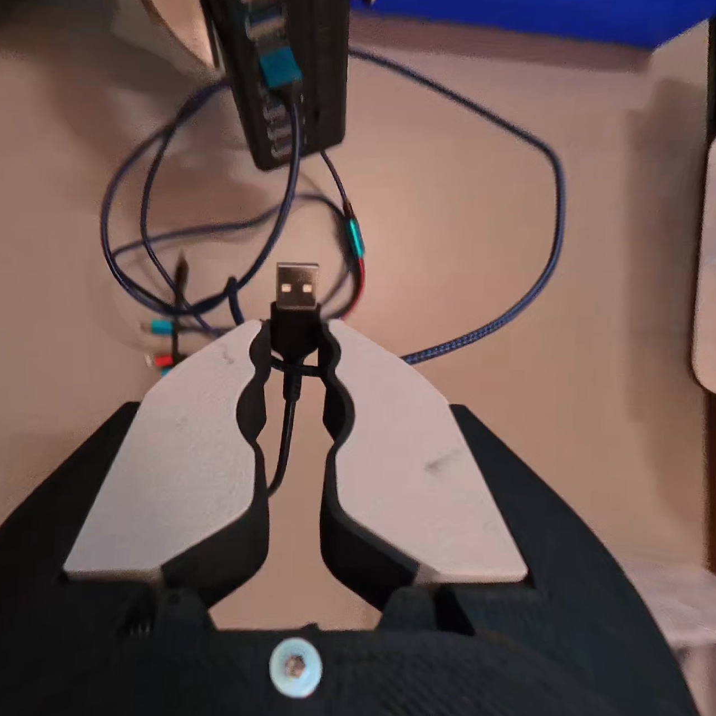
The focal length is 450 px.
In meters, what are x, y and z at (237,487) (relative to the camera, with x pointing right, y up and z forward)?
(-0.021, -0.022, 0.074)

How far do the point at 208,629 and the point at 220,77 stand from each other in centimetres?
35.6

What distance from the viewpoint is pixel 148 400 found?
0.090 meters

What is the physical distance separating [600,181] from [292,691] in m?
0.444

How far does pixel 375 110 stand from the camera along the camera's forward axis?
1.136 ft

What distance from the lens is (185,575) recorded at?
6.2 cm

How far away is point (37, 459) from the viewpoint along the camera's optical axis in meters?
0.284

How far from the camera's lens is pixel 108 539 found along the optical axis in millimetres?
63

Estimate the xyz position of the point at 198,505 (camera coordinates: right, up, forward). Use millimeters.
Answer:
(-27, -24, 70)

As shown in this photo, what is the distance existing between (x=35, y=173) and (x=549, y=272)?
1.293 ft

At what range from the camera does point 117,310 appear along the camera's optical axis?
29.7 centimetres

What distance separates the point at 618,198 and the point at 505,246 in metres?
0.110

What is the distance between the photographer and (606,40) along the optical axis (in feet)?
1.293

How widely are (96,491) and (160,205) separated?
286 mm

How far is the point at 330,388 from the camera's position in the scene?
0.101 m

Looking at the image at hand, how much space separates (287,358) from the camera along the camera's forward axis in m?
0.133

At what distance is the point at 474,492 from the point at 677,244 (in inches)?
17.37

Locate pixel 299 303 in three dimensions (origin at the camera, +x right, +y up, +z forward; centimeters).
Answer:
(-1.8, 1.6, 12.8)
